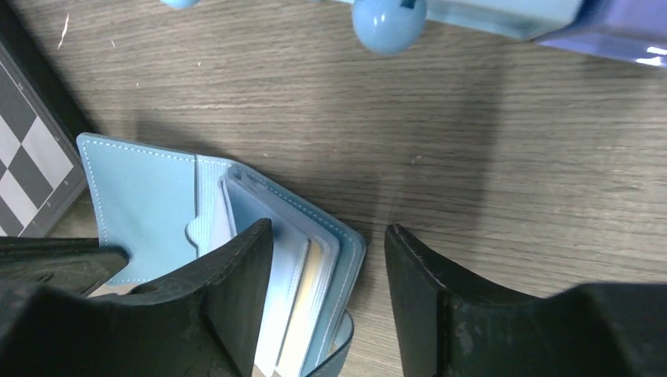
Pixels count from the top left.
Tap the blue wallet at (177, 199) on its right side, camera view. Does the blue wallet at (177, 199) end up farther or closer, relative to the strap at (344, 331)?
farther

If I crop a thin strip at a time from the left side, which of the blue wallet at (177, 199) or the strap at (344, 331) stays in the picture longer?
the strap

